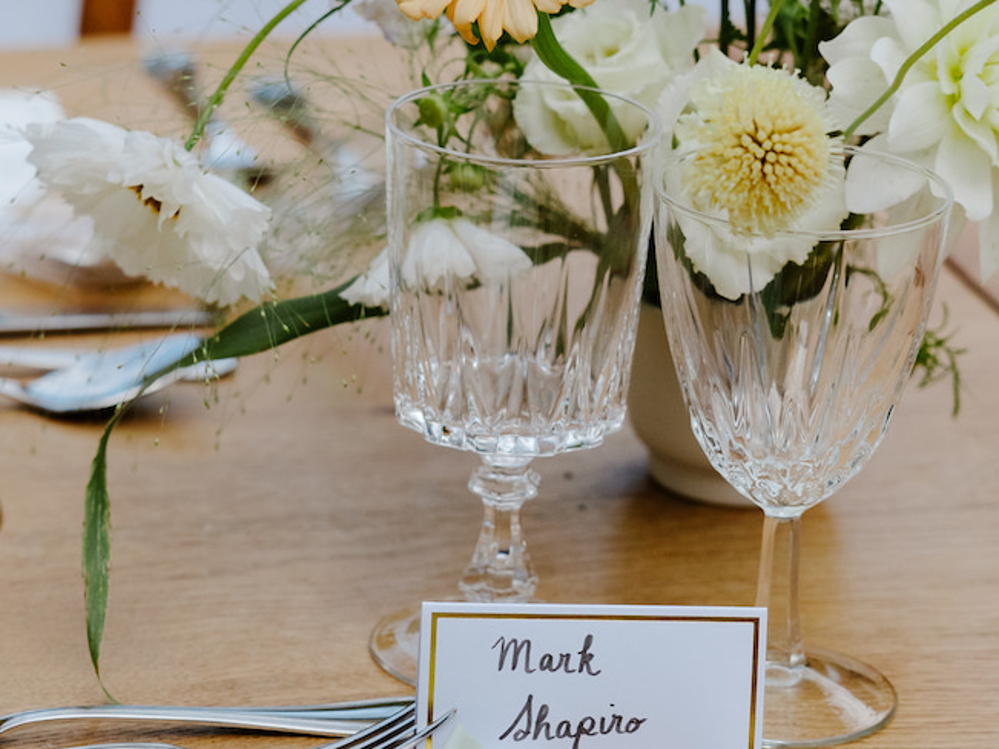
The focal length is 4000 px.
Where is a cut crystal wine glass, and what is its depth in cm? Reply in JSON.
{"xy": [508, 310], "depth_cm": 115.1}
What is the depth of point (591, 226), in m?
1.145
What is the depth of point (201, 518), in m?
1.292
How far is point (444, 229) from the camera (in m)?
1.135
